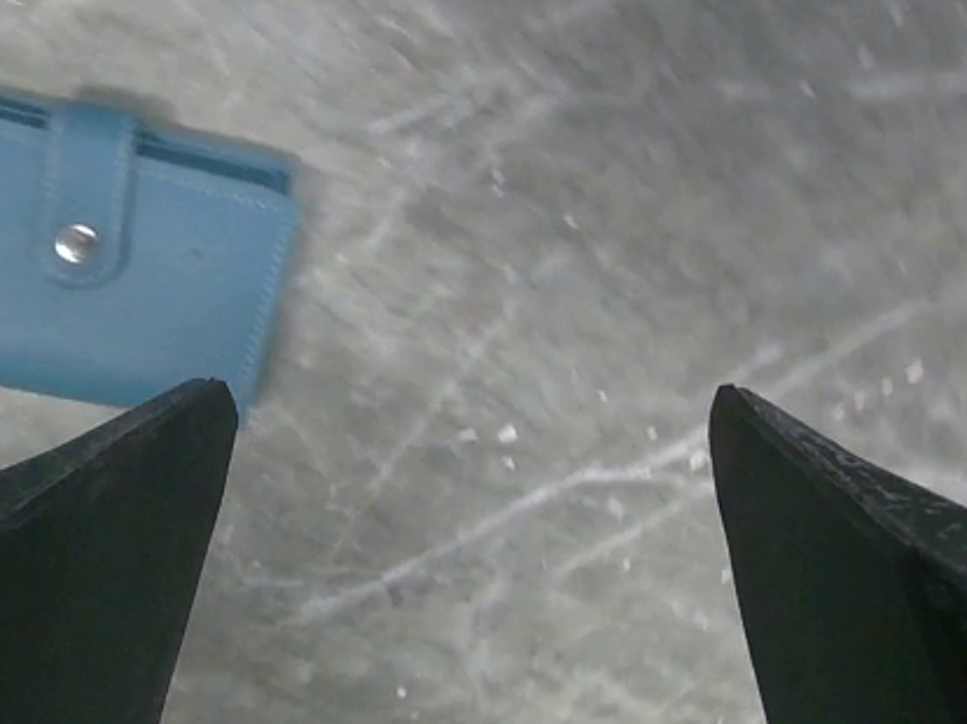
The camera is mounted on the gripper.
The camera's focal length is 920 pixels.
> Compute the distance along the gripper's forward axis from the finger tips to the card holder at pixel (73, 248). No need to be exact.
Estimated 8 cm.
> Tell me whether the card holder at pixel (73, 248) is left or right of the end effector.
It's left for the card holder at pixel (73, 248).
